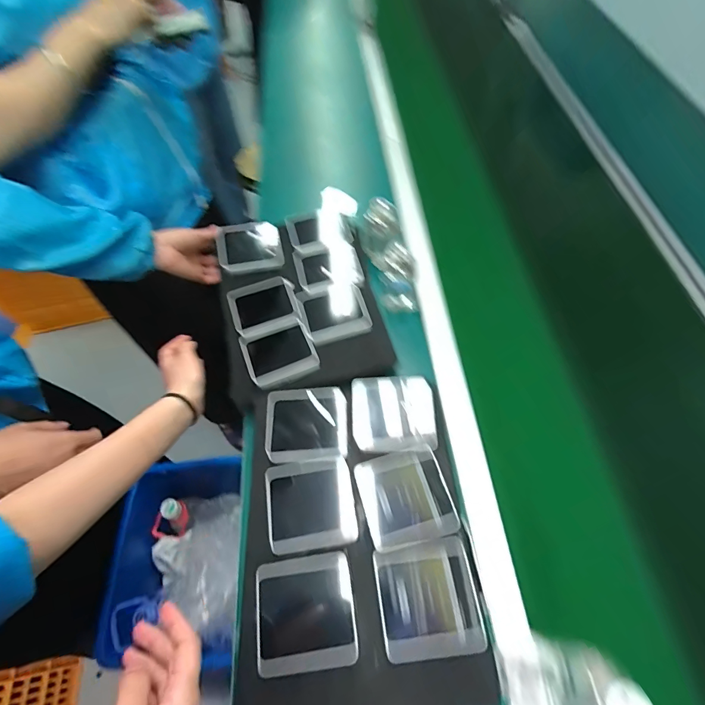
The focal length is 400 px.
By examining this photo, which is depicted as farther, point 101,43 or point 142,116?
point 142,116

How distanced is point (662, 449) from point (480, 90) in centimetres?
147.9

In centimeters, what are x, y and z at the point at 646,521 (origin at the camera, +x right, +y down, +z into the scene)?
(77.6, 44.7, 106.4)

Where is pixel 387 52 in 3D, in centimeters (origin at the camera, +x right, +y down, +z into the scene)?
(13.6, -117.6, 157.0)

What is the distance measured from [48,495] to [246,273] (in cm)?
44.5

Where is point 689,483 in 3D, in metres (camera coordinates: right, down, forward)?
(0.857, 0.333, 1.029)

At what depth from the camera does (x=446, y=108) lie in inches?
67.74

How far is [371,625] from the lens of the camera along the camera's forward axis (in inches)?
15.76

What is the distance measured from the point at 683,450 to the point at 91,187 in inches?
56.67

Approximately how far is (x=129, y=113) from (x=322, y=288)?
0.450 metres

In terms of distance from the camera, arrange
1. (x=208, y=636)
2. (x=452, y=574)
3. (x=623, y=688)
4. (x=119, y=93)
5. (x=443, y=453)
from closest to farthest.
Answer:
(x=623, y=688) < (x=452, y=574) < (x=443, y=453) < (x=208, y=636) < (x=119, y=93)

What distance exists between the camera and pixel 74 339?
176.4 centimetres

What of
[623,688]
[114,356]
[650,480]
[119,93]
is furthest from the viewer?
[114,356]

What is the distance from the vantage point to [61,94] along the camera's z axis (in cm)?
60.7

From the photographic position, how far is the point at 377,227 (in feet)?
2.278

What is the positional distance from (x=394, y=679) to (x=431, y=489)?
0.181 m

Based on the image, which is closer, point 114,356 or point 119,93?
point 119,93

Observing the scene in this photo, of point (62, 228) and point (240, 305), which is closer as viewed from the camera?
point (62, 228)

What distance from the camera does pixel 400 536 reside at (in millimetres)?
441

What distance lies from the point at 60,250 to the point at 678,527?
1431mm

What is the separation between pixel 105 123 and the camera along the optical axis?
64.8cm

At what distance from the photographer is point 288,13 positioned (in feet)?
4.268

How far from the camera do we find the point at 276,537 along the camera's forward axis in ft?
1.463
